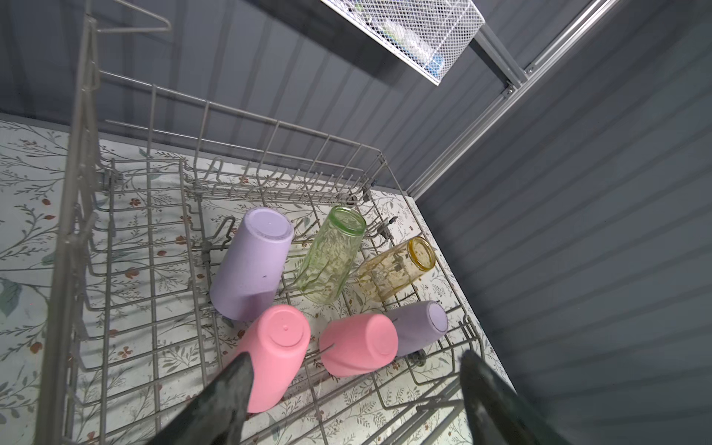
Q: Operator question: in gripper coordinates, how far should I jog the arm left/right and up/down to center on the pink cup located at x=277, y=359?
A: 78 mm left and 139 mm down
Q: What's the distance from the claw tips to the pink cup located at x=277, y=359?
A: 189 mm
